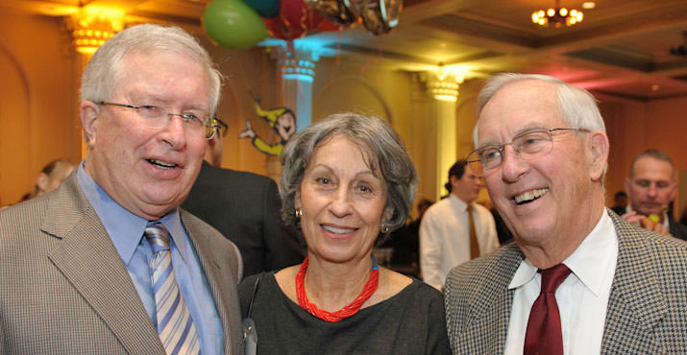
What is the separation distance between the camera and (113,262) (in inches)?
53.3

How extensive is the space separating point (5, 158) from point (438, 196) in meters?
7.59

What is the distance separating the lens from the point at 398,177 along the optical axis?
185 cm

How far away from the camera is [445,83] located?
1134cm

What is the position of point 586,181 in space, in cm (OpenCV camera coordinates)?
(65, 1, 158)

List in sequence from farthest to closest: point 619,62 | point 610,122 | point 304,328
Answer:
1. point 610,122
2. point 619,62
3. point 304,328

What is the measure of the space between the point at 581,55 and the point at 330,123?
32.1 ft

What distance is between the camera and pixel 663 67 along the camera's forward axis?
11633 mm

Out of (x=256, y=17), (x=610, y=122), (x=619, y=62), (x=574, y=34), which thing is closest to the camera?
(x=256, y=17)

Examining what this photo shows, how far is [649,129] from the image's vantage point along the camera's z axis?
50.3 ft

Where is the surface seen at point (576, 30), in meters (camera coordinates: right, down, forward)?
(3.65, -2.32, 9.23)

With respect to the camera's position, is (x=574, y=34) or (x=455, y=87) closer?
(x=574, y=34)

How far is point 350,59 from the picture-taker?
423 inches

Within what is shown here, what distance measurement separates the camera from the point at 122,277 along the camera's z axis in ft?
4.42

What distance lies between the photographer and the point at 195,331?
151 cm

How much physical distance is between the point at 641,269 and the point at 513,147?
44 cm

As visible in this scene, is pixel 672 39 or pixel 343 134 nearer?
pixel 343 134

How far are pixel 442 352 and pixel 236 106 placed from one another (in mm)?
8337

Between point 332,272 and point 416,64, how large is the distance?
9.59 metres

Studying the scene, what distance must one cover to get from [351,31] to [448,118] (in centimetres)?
364

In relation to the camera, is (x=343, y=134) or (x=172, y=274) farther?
(x=343, y=134)

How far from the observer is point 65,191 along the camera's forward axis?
4.67 feet

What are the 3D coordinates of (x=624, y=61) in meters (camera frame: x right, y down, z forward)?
(5.41, -2.23, 11.32)
